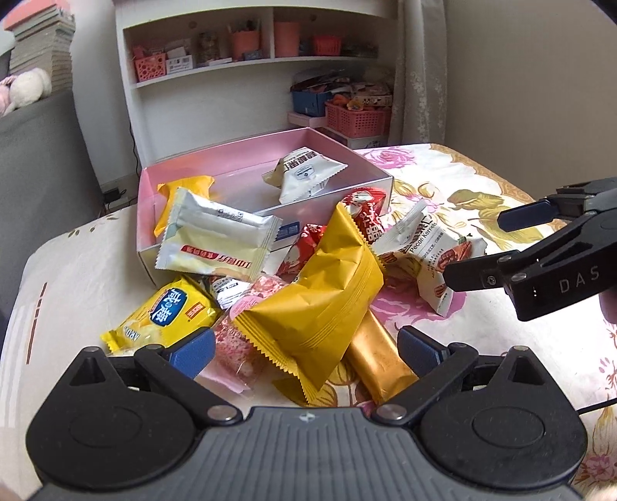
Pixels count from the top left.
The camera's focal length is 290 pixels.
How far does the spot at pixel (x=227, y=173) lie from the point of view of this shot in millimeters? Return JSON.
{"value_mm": 384}

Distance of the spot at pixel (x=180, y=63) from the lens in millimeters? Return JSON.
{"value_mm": 727}

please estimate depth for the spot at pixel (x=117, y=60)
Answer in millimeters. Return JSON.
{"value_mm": 661}

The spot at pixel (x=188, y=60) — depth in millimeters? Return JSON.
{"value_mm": 735}

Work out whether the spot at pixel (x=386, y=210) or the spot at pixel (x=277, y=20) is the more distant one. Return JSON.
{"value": "spot at pixel (x=277, y=20)"}

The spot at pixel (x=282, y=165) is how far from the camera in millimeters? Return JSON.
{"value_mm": 296}

